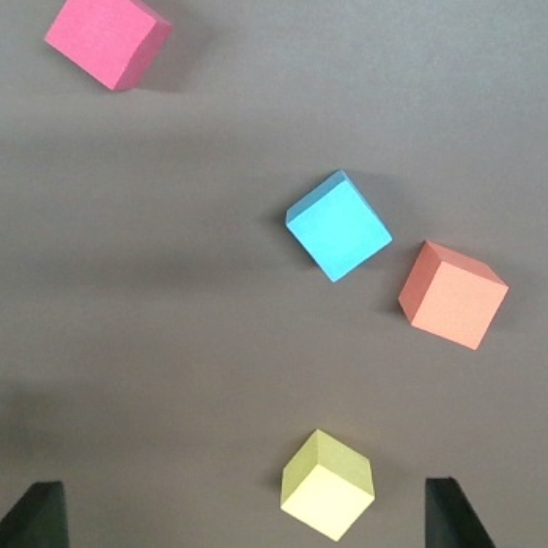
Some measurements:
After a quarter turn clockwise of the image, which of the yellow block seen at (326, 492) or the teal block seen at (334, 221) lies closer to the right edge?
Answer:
the teal block
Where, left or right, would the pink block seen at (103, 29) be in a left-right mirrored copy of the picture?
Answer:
right
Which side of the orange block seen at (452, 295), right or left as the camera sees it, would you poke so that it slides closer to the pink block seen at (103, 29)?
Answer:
right
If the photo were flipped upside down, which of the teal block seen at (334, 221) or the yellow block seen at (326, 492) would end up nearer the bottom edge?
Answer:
the teal block
